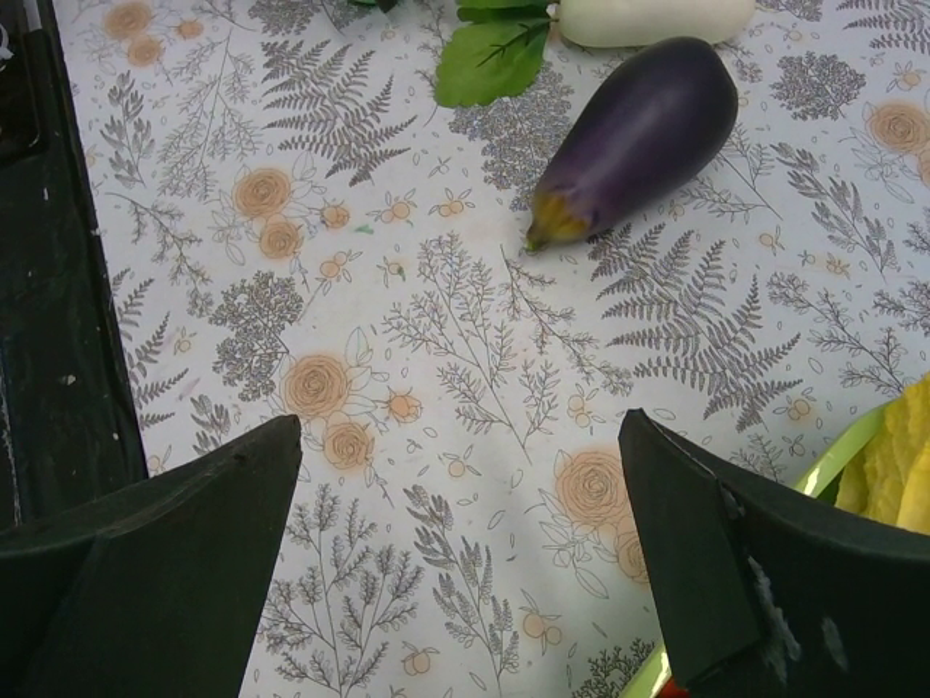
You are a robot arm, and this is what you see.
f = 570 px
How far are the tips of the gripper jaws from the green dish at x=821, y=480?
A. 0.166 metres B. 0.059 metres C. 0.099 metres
A.
